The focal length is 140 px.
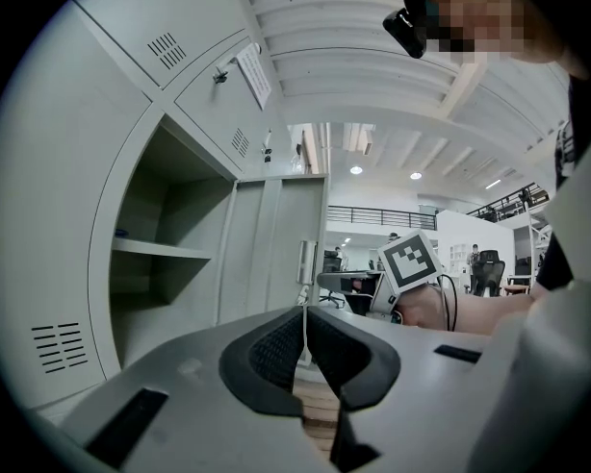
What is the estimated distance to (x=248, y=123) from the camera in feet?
1.22

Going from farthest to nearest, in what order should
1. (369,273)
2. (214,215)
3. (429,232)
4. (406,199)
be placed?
1. (406,199)
2. (429,232)
3. (214,215)
4. (369,273)

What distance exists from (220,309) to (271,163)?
0.56 meters

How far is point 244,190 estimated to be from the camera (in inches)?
15.20

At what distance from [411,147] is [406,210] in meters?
2.65

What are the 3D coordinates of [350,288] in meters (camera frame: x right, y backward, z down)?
(0.085, -0.210, 0.082)

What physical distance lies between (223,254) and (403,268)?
1.219ft

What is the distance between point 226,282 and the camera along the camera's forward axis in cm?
35.1

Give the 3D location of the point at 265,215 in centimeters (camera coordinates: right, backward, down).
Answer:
(-7.6, -36.2, -5.2)

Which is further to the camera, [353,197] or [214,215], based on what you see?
[353,197]

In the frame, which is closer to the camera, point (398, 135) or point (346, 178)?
point (398, 135)

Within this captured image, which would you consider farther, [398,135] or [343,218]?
[343,218]

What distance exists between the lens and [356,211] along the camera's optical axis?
19.930 feet

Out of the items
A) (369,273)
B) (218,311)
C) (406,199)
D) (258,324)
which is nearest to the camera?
(258,324)

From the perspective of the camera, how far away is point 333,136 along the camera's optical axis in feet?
14.14

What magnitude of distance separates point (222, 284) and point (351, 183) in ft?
22.36

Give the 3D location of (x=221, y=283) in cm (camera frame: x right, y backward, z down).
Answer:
(-19.2, -34.9, 12.1)

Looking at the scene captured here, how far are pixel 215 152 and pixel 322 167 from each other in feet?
20.59

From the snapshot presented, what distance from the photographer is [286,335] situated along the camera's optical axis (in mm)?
82

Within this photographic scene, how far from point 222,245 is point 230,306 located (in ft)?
0.52

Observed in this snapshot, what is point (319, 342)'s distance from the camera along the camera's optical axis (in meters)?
0.09

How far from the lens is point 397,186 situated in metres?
5.30

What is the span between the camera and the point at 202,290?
1.200 feet
